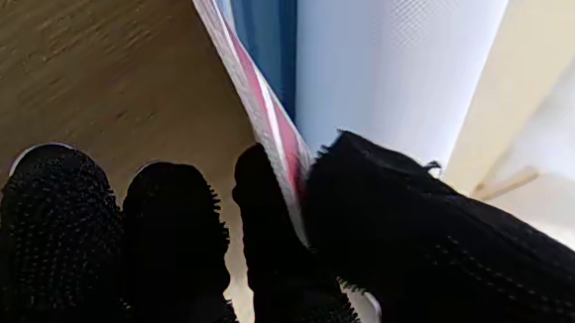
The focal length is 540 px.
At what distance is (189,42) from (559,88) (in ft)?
2.35

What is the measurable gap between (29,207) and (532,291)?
6.6 cm

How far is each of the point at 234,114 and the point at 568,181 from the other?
611 millimetres

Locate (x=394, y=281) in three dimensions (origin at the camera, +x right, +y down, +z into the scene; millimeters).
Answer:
(14, 16, 73)

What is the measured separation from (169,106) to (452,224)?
3.30 inches

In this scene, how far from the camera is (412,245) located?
0.07m

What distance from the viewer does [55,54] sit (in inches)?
3.99

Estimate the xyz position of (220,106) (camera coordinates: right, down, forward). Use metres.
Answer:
(-0.019, -0.015, 0.152)

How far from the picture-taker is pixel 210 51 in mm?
138

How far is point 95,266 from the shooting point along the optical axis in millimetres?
75

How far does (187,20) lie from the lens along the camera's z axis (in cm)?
12.6

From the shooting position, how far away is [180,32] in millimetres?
126

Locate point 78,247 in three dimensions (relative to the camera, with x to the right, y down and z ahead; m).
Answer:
(-0.030, 0.012, 0.074)

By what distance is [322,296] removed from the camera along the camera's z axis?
0.10 metres

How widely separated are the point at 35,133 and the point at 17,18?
2.3cm

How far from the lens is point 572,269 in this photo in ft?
0.20

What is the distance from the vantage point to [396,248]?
0.07 meters
